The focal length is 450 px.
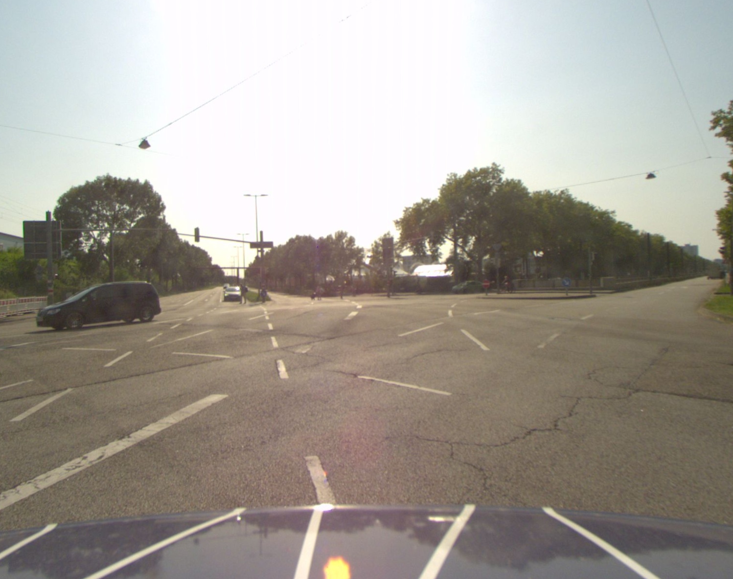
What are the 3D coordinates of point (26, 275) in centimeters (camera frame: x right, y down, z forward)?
(-2918, -120, 3507)

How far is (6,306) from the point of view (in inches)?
921

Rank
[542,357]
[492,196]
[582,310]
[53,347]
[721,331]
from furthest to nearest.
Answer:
[492,196]
[582,310]
[721,331]
[53,347]
[542,357]

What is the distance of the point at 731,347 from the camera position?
10408 mm

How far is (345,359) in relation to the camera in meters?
8.63

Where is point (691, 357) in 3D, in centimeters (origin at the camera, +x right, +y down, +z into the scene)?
(615, 129, 932)

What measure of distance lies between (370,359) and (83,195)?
143 ft

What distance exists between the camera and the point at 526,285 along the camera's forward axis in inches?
1725

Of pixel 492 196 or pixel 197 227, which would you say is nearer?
pixel 197 227

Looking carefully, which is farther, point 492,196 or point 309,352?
point 492,196

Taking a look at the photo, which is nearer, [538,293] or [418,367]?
[418,367]

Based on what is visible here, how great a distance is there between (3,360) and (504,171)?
2504 inches

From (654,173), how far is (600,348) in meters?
28.1

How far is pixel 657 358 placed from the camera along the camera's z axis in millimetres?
9190

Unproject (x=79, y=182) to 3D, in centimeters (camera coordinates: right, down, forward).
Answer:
(-2820, -1049, 4055)

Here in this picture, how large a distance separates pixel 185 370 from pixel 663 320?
15.6m

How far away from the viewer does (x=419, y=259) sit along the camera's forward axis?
63.0 m

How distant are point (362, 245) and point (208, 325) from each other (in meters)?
56.3

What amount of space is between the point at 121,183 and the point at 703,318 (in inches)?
1780

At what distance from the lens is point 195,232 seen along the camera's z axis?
34140mm

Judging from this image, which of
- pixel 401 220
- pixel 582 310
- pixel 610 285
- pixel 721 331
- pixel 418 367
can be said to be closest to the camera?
pixel 418 367

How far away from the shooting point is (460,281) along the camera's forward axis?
203ft

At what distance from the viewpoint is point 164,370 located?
7.68m
